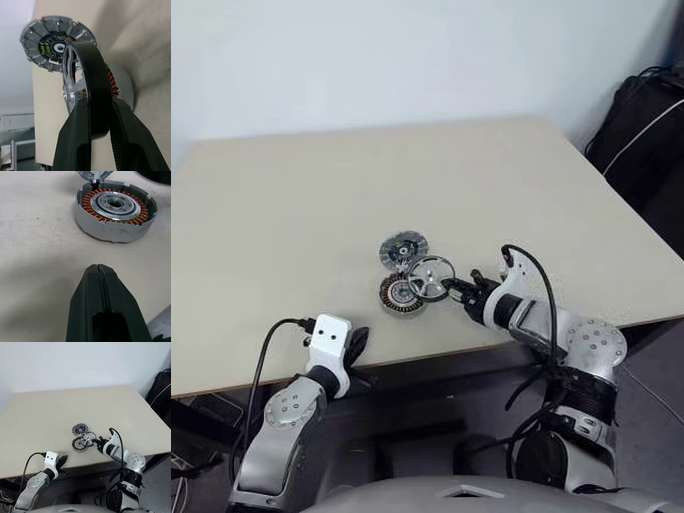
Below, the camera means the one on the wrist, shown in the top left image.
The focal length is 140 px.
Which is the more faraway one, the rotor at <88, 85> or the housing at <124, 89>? The housing is further away.
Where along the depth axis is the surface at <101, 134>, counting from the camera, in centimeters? Its depth is about 8.6 centimeters.
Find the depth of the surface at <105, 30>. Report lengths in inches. 8.7 inches from the camera.
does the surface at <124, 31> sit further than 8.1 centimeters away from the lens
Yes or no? yes
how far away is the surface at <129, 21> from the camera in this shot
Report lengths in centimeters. Close to 18.0 centimeters.
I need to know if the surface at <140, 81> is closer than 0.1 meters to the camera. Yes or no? no
